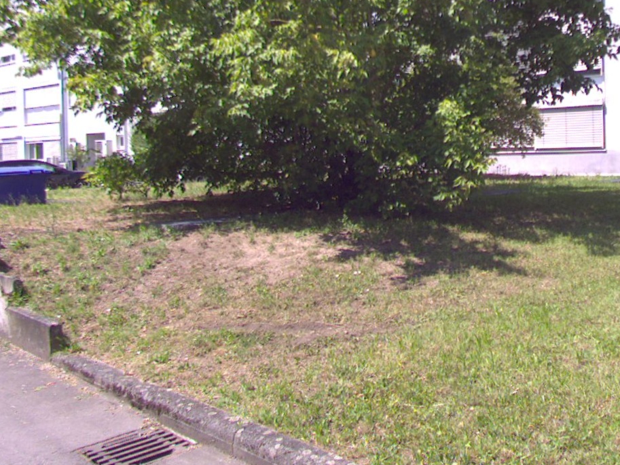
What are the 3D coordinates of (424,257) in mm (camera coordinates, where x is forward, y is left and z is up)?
(6515, -1113, -241)

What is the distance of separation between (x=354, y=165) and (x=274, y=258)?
3.76 m

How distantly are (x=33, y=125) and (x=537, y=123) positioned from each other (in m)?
33.8

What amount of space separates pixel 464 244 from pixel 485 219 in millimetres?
1184

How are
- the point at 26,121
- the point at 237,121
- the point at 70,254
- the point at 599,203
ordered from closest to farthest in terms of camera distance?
1. the point at 70,254
2. the point at 237,121
3. the point at 599,203
4. the point at 26,121

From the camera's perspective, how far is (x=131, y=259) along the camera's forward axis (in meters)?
6.82

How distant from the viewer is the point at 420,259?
648 centimetres

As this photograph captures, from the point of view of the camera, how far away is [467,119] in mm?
7696

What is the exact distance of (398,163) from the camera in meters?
7.83

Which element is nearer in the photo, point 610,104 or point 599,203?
point 599,203

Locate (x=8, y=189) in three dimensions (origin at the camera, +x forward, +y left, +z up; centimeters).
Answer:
(1270, 515, 76)

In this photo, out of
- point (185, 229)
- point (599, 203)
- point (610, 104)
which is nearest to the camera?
point (185, 229)

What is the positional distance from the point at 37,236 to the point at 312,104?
3102mm

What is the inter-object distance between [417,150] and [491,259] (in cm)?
220

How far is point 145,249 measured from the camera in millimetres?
7004

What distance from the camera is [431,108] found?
9354mm

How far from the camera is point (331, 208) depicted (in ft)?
29.4

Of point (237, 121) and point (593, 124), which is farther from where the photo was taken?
point (593, 124)

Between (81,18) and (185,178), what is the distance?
2.85 m

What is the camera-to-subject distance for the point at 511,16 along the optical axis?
873cm

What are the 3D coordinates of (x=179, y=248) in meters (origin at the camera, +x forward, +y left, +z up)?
(7.01, 1.25, -0.14)

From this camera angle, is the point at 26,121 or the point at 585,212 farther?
the point at 26,121

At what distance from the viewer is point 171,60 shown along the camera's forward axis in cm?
779
